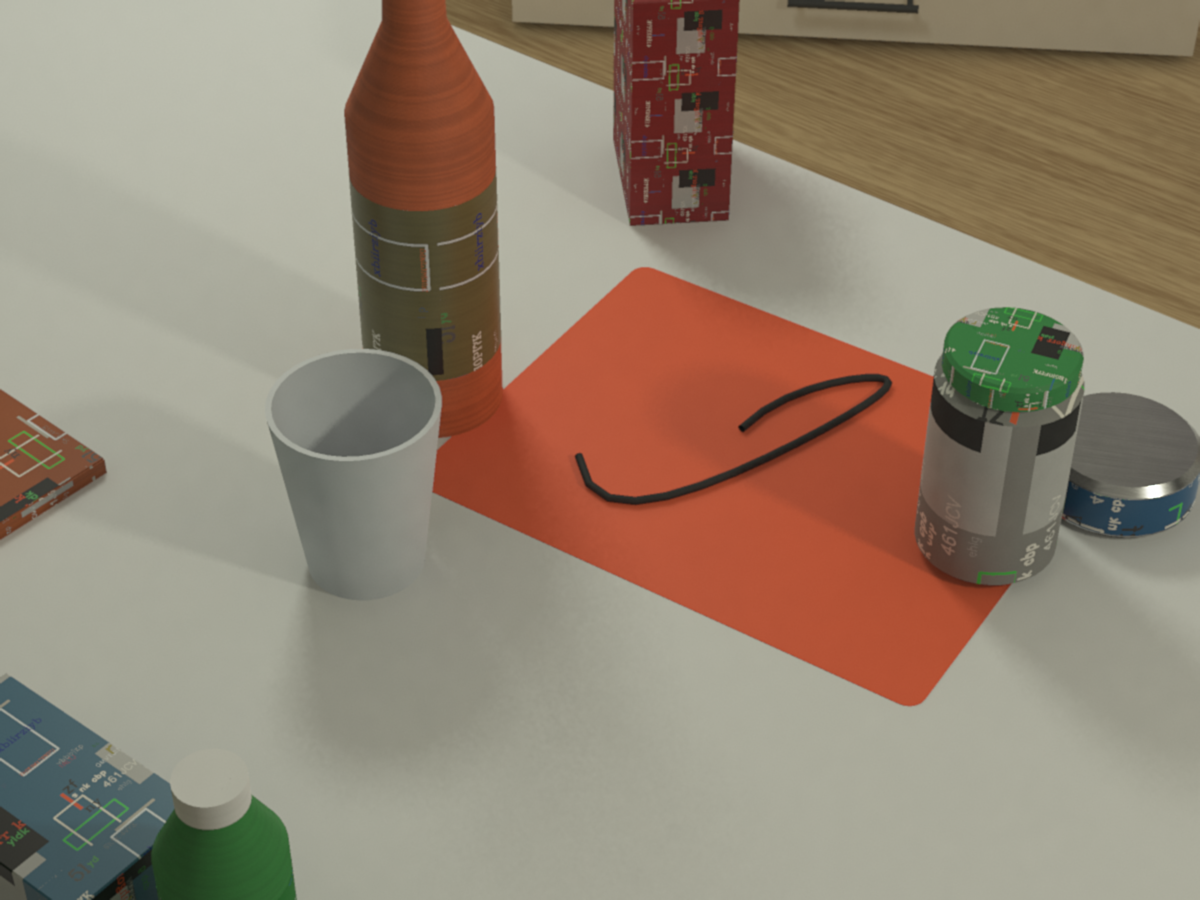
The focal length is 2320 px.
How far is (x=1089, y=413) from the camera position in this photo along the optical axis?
1.229m

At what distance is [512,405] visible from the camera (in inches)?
50.66

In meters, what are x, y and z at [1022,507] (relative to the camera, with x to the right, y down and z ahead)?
(0.207, 0.028, 1.138)

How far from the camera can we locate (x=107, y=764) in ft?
3.287

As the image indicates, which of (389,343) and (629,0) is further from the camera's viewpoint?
(629,0)

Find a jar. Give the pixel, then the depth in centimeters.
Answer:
(999, 445), 111.2 centimeters

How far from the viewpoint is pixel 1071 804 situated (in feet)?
3.510

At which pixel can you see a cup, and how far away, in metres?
[359,496], 1.111 metres

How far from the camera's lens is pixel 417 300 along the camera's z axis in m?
1.204

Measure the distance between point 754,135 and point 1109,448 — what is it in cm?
165.2

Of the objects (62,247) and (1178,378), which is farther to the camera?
(62,247)

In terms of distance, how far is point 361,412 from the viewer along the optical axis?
117.4cm

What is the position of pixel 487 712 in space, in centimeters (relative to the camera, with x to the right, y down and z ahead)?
(-5.4, 12.6, 111.2)

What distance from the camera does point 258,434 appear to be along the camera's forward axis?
4.158 feet

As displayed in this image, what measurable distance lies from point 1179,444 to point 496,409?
367 millimetres

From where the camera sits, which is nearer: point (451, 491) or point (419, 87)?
point (419, 87)

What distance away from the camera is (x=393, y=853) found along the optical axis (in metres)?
1.046

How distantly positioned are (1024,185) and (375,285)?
166.0 cm

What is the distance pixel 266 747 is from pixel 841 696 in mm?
276
